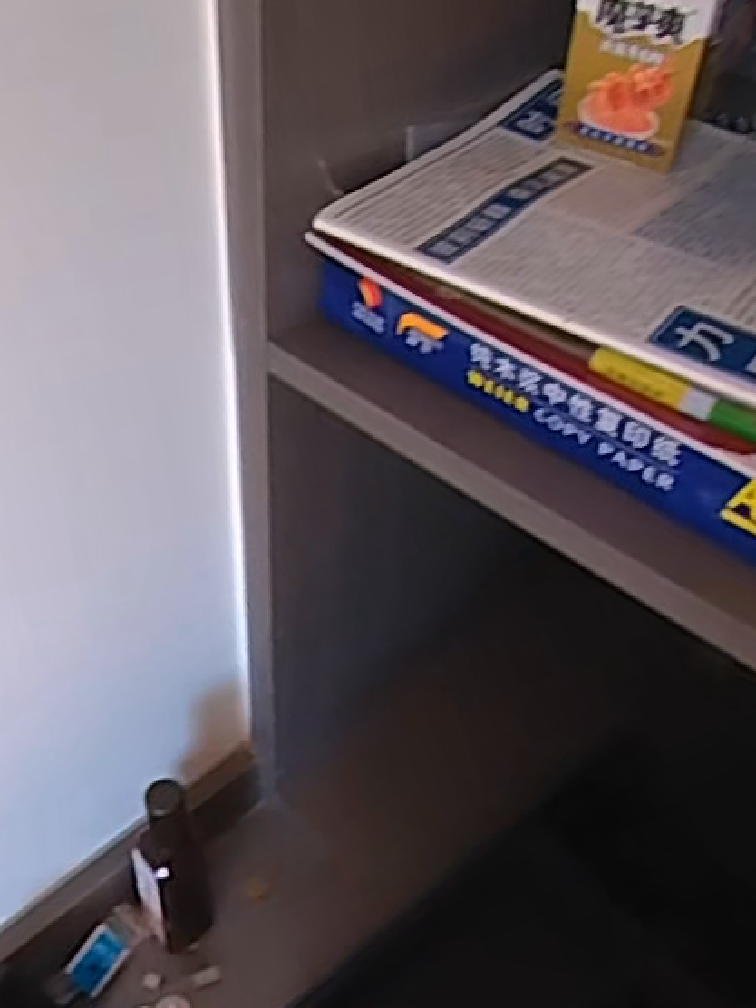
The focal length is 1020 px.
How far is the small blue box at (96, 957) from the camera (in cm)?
61.8
